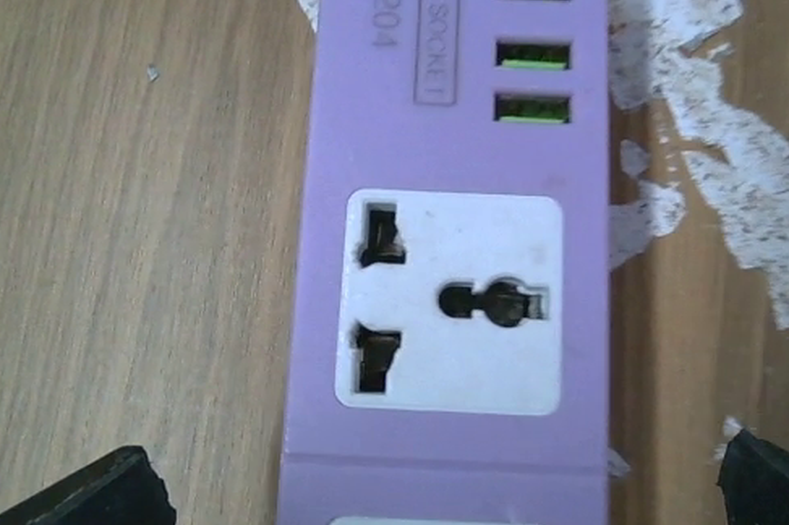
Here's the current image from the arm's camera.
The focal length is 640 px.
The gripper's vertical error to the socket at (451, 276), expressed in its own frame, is 1.1 inches up.
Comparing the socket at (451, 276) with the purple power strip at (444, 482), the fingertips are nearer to the purple power strip.
